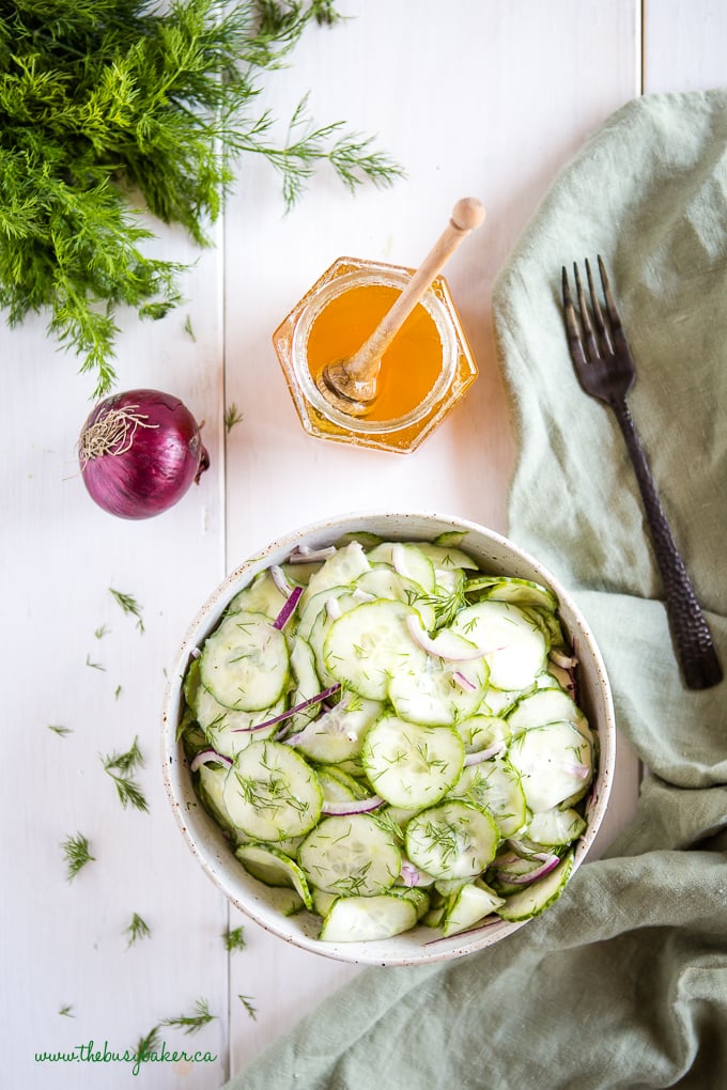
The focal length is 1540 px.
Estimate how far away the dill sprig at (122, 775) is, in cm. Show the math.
Opposite edges: (126, 750), (146, 812)
True size ≈ 3.0 cm
Size in pixels = √((146 - 126)² + (812 - 750)²) = 65 px
Distance from the camera = focal length · true size / size in pixels = 1540 · 3.0 / 65 = 71.1 cm
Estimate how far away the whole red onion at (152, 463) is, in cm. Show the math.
Opposite edges: (78, 456), (209, 456)
True size ≈ 5.7 cm
Size in pixels = 209 - 78 = 131 px
Distance from the camera = focal length · true size / size in pixels = 1540 · 5.7 / 131 = 67.0 cm
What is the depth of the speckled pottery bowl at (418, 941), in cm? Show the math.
Opposite edges: (159, 740), (615, 740)
True size ≈ 18.3 cm
Size in pixels = 615 - 159 = 456 px
Distance from the camera = focal length · true size / size in pixels = 1540 · 18.3 / 456 = 61.8 cm
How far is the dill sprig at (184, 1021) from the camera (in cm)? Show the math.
Opposite edges: (162, 1026), (206, 1002)
True size ≈ 2.3 cm
Size in pixels = √((206 - 162)² + (1026 - 1002)²) = 50 px
Distance from the camera = focal length · true size / size in pixels = 1540 · 2.3 / 50 = 70.8 cm
